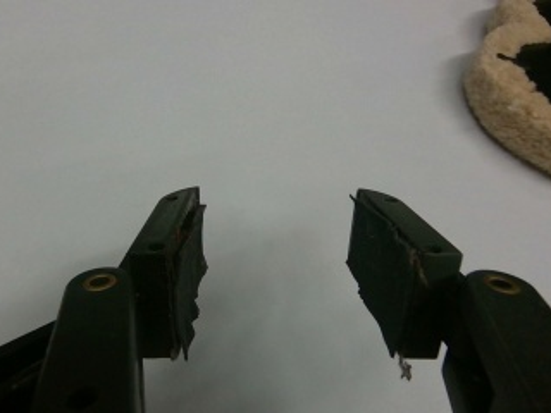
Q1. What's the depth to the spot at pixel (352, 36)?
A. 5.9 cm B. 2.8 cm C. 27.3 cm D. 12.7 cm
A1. C

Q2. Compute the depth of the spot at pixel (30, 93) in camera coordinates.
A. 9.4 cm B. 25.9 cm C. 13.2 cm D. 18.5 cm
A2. D

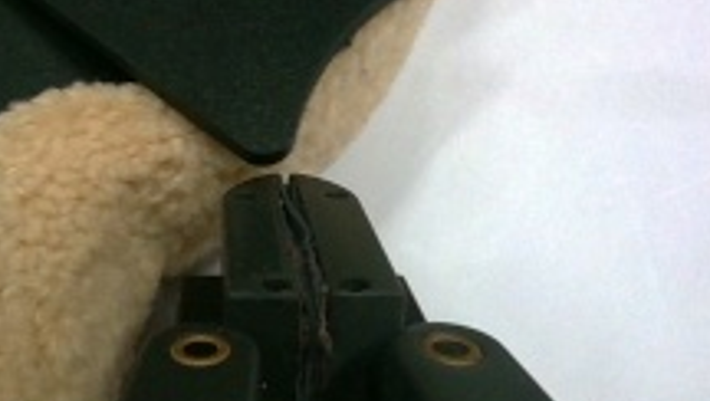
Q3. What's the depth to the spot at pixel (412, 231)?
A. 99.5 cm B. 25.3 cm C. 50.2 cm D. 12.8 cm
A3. D

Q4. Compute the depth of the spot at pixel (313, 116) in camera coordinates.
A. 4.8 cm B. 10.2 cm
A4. B

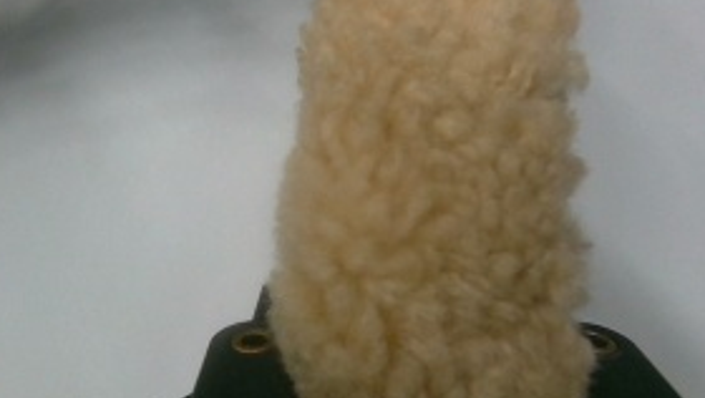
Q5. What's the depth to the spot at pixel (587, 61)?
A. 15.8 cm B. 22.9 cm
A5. B

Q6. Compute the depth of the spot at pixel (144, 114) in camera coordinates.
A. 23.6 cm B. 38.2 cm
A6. A

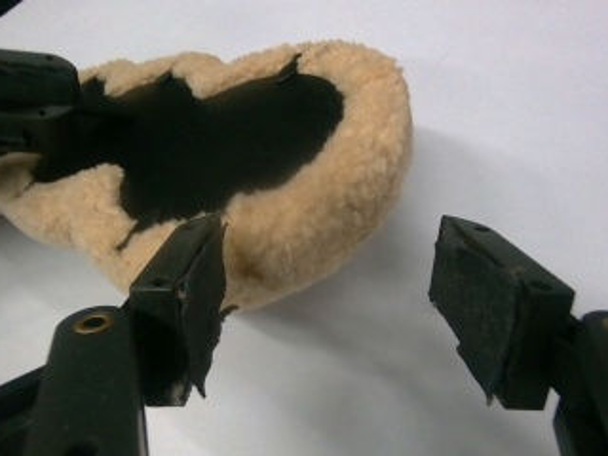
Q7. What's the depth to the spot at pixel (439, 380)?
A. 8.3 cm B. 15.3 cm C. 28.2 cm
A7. B

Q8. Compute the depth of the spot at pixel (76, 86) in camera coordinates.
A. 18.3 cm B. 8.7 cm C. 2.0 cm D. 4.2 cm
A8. A

